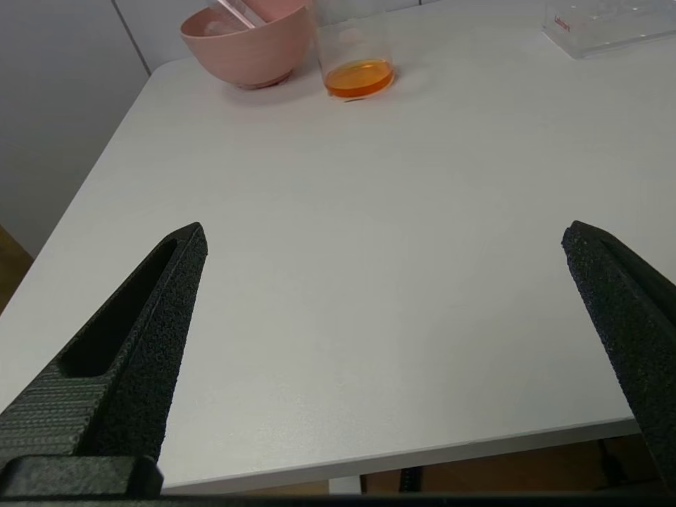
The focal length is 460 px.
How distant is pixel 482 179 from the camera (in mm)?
325

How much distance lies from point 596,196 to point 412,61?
0.26 meters

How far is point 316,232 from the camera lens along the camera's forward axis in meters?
0.33

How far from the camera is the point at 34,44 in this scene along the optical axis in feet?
2.09

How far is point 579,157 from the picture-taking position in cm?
31.9

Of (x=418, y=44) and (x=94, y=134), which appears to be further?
(x=94, y=134)

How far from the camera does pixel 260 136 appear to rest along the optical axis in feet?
1.43

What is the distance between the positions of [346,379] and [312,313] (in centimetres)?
5.1

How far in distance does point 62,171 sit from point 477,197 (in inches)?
29.90

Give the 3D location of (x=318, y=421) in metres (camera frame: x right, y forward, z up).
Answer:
(-0.009, 0.227, -0.084)

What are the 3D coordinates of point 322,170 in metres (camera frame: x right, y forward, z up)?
(-0.012, 0.376, 0.069)

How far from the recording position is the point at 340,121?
0.42 m

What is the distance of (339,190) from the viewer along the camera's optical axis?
1.160 ft

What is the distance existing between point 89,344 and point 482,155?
0.32 metres

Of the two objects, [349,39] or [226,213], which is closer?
[226,213]

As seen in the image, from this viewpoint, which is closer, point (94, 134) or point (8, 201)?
point (94, 134)

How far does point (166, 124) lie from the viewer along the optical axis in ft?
1.63

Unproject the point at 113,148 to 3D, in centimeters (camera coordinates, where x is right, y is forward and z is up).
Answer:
(-23.6, 48.4, 11.1)

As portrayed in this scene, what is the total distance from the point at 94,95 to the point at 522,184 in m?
0.66

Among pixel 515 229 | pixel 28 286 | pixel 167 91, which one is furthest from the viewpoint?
pixel 167 91

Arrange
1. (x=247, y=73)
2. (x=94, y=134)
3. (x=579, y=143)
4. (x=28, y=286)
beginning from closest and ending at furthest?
(x=579, y=143)
(x=28, y=286)
(x=247, y=73)
(x=94, y=134)

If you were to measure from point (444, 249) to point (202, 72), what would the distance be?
1.427 feet

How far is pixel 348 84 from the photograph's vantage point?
449 mm
